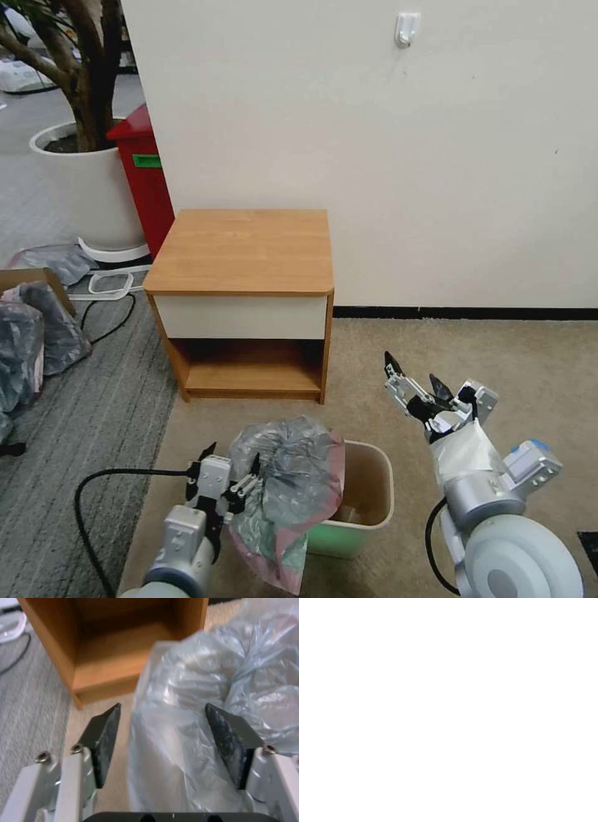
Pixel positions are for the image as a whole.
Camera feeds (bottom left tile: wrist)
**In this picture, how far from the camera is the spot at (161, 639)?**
20.1 in

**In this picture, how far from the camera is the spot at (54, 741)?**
17.5 in

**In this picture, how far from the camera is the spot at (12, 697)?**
21.5 in

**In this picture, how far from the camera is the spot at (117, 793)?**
13.8 in

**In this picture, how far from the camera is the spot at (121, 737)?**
16.8 in

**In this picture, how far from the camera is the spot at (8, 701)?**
21.2 in

